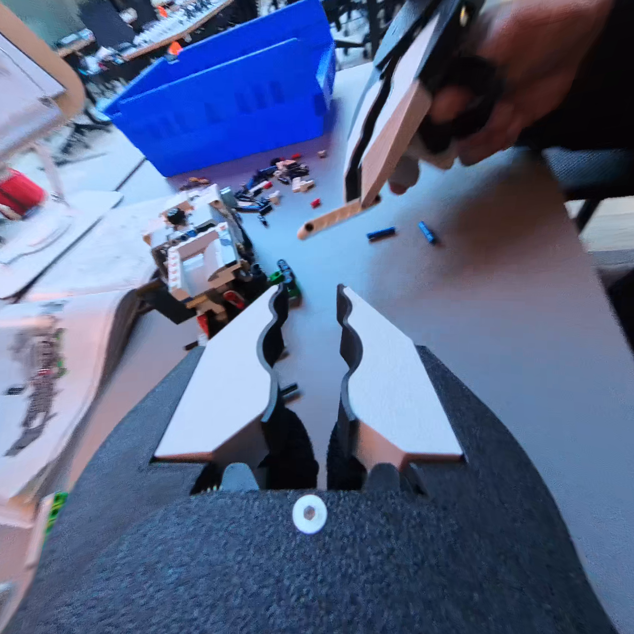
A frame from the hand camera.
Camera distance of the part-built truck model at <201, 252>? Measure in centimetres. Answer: 19.9
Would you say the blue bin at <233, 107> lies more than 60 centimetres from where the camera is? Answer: No.
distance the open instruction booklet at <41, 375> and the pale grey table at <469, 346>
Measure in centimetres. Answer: 35.2
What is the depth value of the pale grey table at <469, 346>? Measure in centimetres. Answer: 17.0
